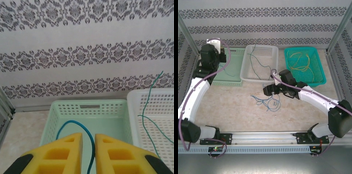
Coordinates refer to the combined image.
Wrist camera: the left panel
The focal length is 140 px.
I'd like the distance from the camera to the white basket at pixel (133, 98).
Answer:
45.4 centimetres.
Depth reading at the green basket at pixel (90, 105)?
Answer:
48.3 centimetres.
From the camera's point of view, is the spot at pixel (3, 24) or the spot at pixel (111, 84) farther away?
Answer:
The spot at pixel (111, 84).
